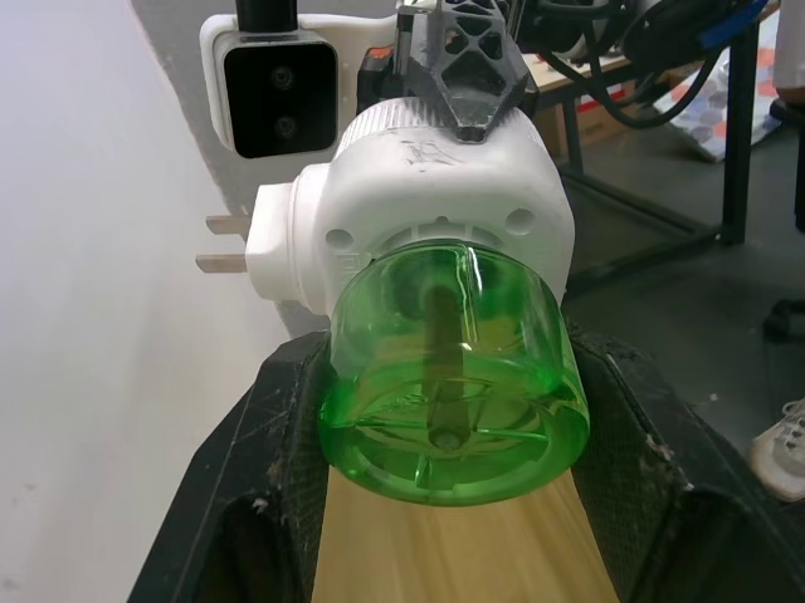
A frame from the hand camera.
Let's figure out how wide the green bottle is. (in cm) 3.7
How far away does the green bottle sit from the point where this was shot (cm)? 7.3
